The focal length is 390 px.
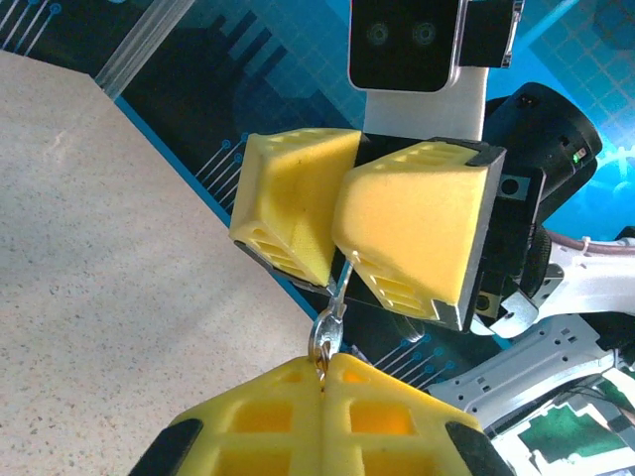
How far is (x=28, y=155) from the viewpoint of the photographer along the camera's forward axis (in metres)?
0.453

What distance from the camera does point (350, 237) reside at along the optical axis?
80 mm

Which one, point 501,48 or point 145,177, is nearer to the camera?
point 501,48

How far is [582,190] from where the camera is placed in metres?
0.659

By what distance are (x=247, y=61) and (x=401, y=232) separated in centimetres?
75.3

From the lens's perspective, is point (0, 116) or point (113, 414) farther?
point (0, 116)

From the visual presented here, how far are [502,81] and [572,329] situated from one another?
437mm

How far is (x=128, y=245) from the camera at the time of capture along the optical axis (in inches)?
18.98

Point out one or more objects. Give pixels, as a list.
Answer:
- key (326, 336)

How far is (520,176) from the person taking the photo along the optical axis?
14.8 cm

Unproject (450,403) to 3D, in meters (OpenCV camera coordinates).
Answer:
(0.153, 0.190, 0.441)

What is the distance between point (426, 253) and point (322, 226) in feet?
0.143

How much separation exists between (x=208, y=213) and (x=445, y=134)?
613 mm

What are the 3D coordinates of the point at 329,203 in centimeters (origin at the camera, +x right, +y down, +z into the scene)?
(0.4, -1.1, 12.4)

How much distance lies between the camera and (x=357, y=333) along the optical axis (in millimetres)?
796

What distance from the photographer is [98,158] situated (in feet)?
1.841

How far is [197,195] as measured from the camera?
0.731 meters

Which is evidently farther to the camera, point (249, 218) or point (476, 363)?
point (476, 363)
